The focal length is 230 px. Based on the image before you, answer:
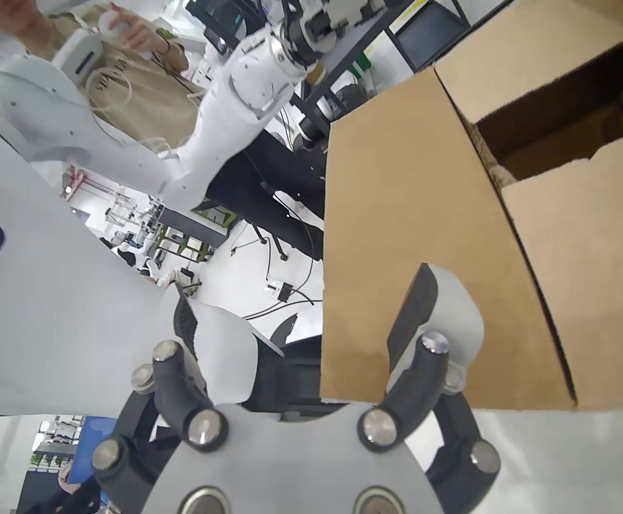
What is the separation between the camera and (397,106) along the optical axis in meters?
0.208

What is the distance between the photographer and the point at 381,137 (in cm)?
20.1

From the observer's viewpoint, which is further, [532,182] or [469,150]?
[469,150]

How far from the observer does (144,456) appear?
6.3 centimetres

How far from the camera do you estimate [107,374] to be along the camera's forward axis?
0.298 meters

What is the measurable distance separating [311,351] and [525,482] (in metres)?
0.570

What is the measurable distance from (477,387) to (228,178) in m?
0.808

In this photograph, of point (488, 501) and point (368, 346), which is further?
point (488, 501)

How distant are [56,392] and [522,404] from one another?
16.85 inches

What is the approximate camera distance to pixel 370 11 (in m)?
0.282

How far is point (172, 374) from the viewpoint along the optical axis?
0.229 ft

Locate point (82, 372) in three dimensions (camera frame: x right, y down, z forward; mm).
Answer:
(-277, 146, 276)

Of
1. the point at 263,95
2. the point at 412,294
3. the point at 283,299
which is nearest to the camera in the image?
the point at 412,294

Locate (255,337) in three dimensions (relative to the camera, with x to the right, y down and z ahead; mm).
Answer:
(-109, 183, 514)

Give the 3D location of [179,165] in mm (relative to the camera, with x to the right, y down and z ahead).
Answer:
(-249, -177, 457)

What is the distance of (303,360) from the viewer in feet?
2.343

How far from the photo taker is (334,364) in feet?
0.458

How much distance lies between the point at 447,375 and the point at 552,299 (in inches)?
2.63

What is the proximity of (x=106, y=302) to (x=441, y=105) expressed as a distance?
0.439 metres

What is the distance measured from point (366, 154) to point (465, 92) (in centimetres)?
8.6

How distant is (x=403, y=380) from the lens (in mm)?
66

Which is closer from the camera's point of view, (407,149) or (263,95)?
(407,149)

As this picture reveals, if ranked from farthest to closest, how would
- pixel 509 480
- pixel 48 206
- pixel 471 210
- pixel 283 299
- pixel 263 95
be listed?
pixel 283 299, pixel 263 95, pixel 48 206, pixel 509 480, pixel 471 210
